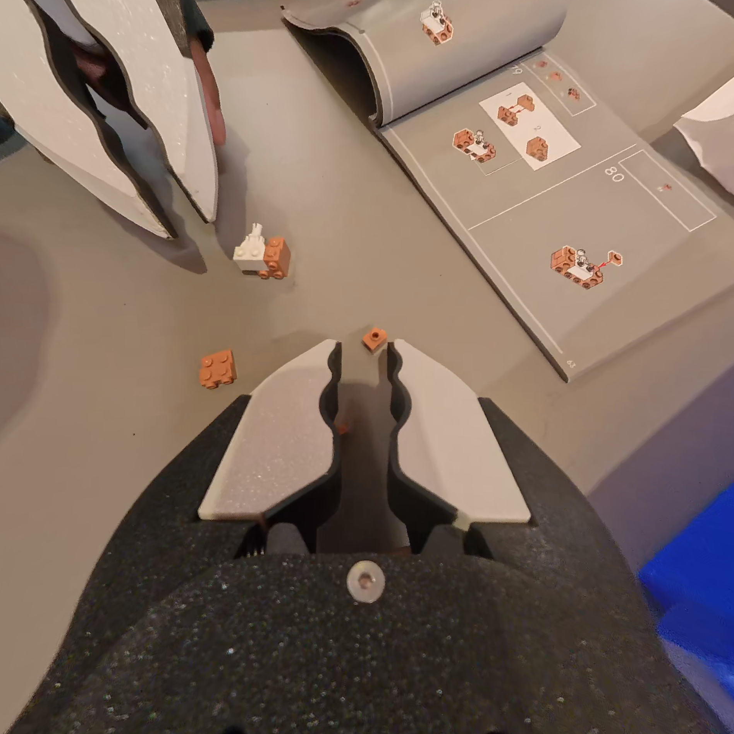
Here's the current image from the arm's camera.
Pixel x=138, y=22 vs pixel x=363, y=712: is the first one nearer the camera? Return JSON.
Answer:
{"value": false}
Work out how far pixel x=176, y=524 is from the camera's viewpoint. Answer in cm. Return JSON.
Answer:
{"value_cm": 6.1}
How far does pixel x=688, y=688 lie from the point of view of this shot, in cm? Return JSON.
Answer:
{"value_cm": 11.7}
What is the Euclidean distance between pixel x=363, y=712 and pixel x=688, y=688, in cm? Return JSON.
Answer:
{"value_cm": 16.3}
